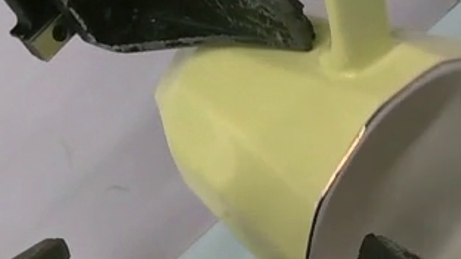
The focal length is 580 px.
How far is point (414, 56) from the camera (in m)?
0.130
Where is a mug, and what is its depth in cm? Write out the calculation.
Location: (271, 141)
Edges: (235, 233), (411, 37)
Span in the image = √((411 - 235)² + (233 - 37)²) = 263 px
Physical span ≈ 6.8 cm
Distance = focal length × physical span / span in the image = 580 × 6.8 / 263 = 15.0 cm
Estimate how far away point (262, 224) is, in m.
0.146
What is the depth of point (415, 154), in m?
0.159
